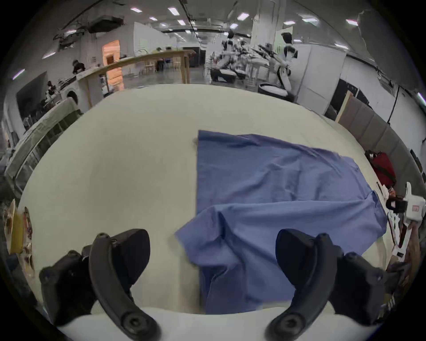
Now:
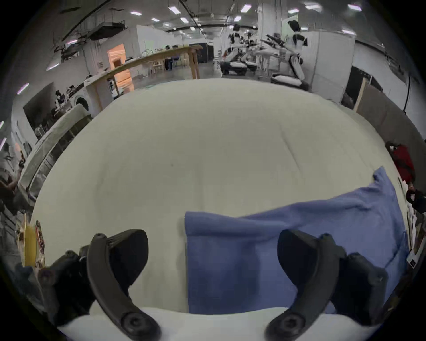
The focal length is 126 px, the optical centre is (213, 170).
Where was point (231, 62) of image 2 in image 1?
[221, 69]
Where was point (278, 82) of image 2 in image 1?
[265, 92]
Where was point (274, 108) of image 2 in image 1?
[254, 114]
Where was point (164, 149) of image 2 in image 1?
[156, 142]
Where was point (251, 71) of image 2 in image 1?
[239, 79]
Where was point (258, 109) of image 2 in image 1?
[239, 114]
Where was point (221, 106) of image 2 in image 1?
[207, 110]
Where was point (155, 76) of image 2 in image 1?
[145, 77]
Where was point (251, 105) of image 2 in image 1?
[233, 111]
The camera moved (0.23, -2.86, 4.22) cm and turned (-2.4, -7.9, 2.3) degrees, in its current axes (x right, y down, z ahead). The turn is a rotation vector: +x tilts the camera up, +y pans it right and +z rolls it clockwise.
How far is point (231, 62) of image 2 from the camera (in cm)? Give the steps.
In image 1: (221, 69)
Lens distortion: too large to triangulate
Depth by eye ≈ 240.3 cm
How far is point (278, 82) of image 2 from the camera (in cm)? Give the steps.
In image 1: (265, 92)
Lens distortion: too large to triangulate
Depth by eye ≈ 162.7 cm
